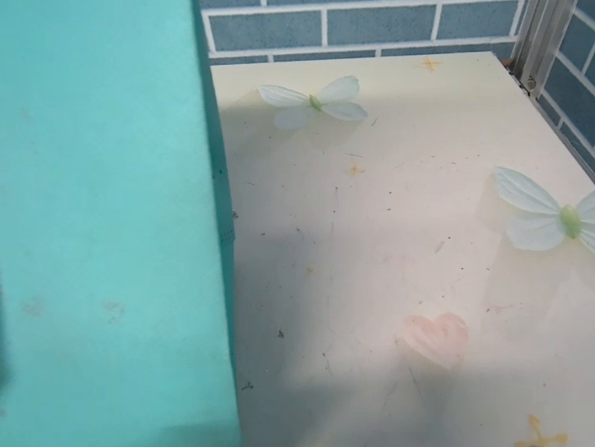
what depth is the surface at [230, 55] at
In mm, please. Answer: around 458 mm
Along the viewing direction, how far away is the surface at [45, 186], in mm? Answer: around 84 mm
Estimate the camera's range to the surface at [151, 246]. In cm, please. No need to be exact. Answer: around 9 cm
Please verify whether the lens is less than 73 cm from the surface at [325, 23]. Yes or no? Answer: yes
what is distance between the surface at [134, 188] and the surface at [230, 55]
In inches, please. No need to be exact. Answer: around 16 in
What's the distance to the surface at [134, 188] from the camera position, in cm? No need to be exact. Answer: around 8 cm
